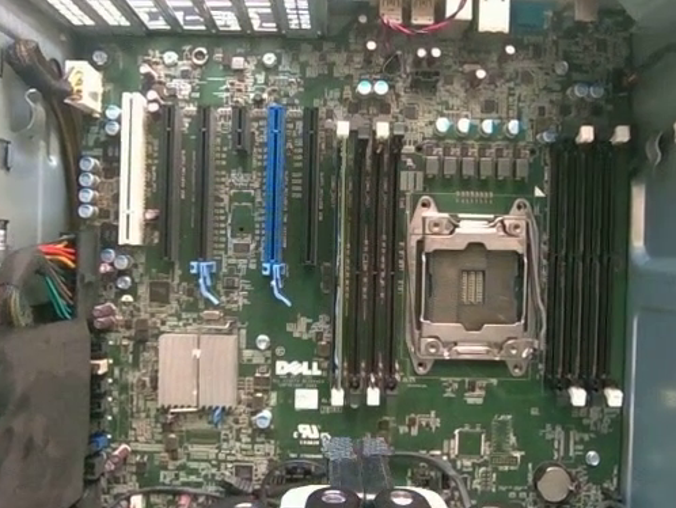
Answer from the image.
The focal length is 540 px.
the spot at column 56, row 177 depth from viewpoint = 11.8 in.
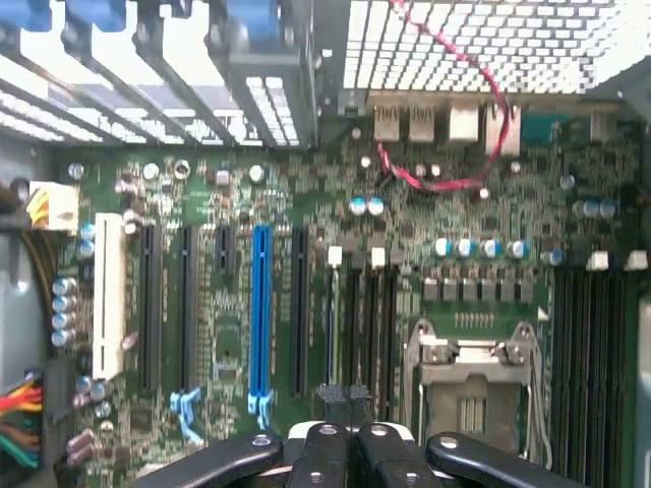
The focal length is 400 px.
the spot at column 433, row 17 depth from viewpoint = 4.9 in.
